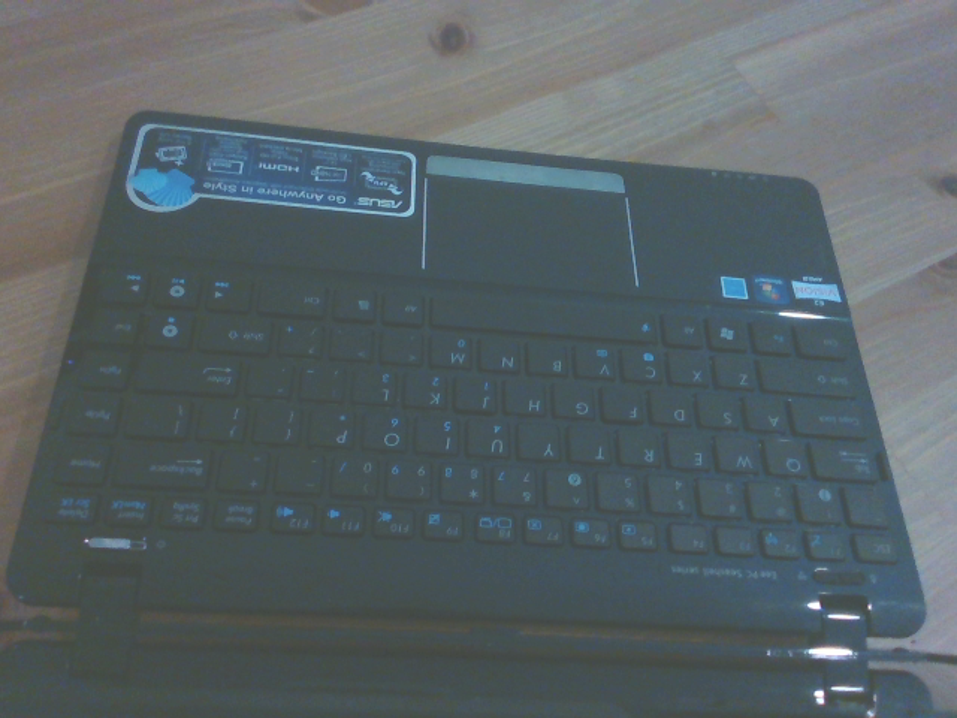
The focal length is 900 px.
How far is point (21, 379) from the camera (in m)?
0.323
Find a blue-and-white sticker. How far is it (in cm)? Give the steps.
Location: (181, 165)
Opposite edges: (130, 167), (415, 173)
Apparent size = √((415 − 130)² + (173 − 167)²) = 285 px
Actual size ≈ 11.1 cm
Depth = focal length × actual size ÷ apparent size = 900 × 11.1 ÷ 285 = 35.1 cm
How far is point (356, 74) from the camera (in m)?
0.409
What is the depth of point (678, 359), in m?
0.351
